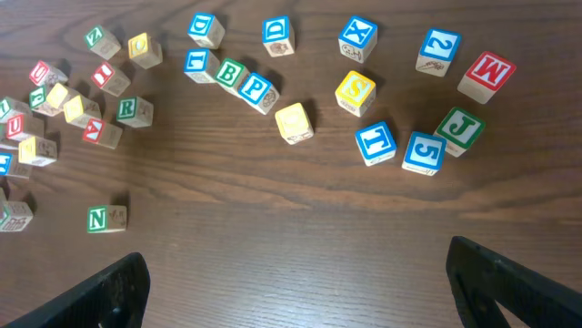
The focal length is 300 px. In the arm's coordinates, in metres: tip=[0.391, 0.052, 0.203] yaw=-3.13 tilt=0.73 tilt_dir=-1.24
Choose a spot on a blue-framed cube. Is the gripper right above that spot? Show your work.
Blue-framed cube: pixel (376, 145)
Where the gripper would land: (346, 251)
Gap right in the picture ≈ 0.035 m
Gap up in the picture ≈ 0.096 m
Picture right, in the arm's axes = (cos(yaw), sin(yaw)) = (cos(-3.13), sin(-3.13)) = (-1.000, -0.012)
Picture up, in the arm's axes = (-sin(yaw), cos(yaw)) = (0.012, -1.000)
Move = gap right × picture right + gap up × picture up = 0.035 × (-1.000, -0.012) + 0.096 × (0.012, -1.000) = (-0.034, -0.096) m
Target = tip + move = (0.391, 0.052) + (-0.034, -0.096) = (0.357, -0.044) m
Length of the move = √((-0.034)² + (-0.096)²) = 0.102 m
Lined up (within 0.02 m)? 0.102 ≥ 0.02, so no
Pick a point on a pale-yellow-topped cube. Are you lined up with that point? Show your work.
Pale-yellow-topped cube: pixel (294, 124)
Where the gripper would land: (346, 251)
Gap right in the picture ≈ -0.045 m
Gap up in the picture ≈ 0.125 m
Picture right, in the arm's axes = (cos(yaw), sin(yaw)) = (cos(-3.13), sin(-3.13)) = (-1.000, -0.012)
Picture up, in the arm's axes = (-sin(yaw), cos(yaw)) = (0.012, -1.000)
Move = gap right × picture right + gap up × picture up = -0.045 × (-1.000, -0.012) + 0.125 × (0.012, -1.000) = (0.046, -0.124) m
Target = tip + move = (0.391, 0.052) + (0.046, -0.124) = (0.437, -0.072) m
Length of the move = √(0.046² + (-0.124)²) = 0.132 m
Lined up (within 0.02 m)? 0.132 ≥ 0.02, so no
